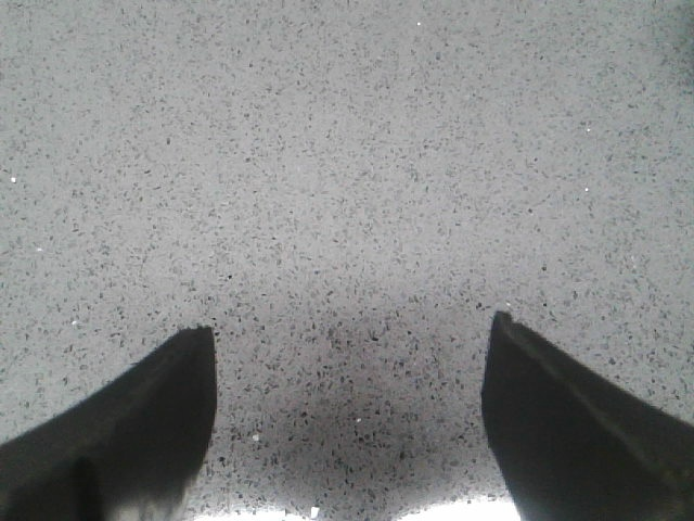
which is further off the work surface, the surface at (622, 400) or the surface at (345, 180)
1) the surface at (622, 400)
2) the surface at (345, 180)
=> 1
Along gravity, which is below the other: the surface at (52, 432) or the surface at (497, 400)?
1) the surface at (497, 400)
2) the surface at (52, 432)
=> 1
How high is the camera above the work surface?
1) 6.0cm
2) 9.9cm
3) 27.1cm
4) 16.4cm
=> 3
